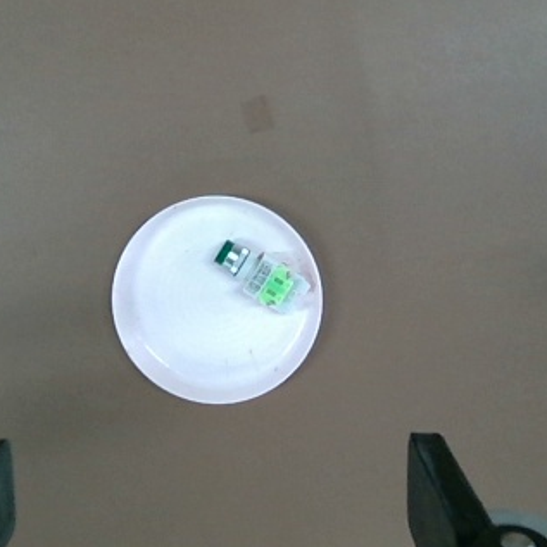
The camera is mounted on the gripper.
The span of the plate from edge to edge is 185 mm.
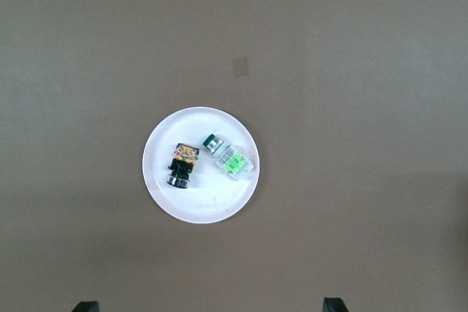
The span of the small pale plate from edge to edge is 188 mm.
